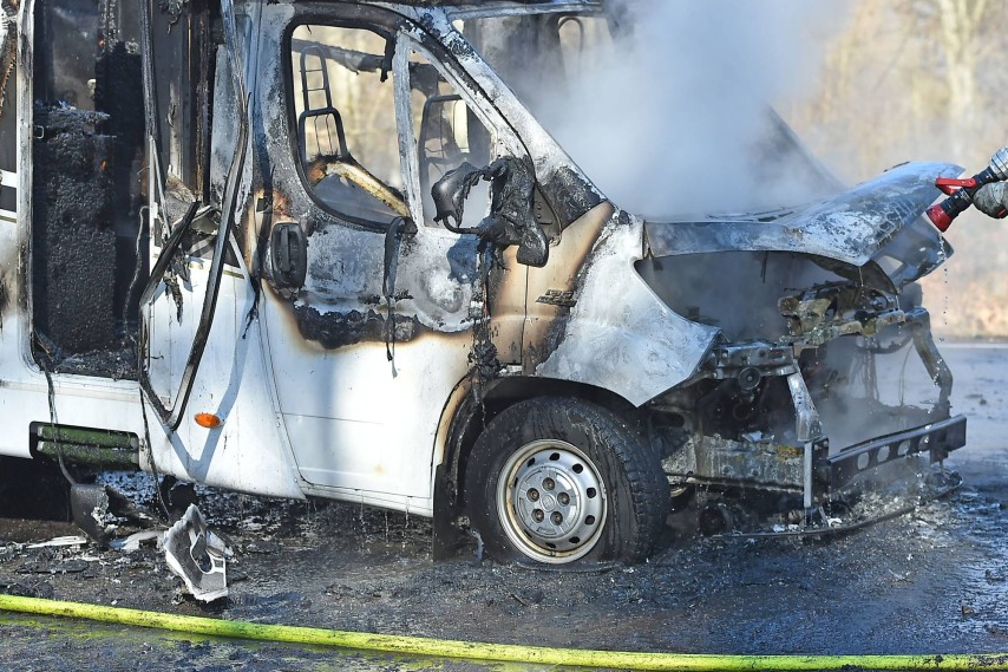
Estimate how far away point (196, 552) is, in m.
5.703
